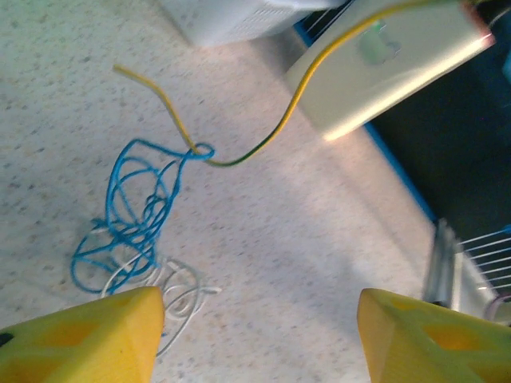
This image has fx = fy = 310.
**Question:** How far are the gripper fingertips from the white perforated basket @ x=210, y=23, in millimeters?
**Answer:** 288

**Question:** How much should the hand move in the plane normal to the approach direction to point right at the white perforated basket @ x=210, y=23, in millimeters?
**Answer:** 50 to the left and 82 up

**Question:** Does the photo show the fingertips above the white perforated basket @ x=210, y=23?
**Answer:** no

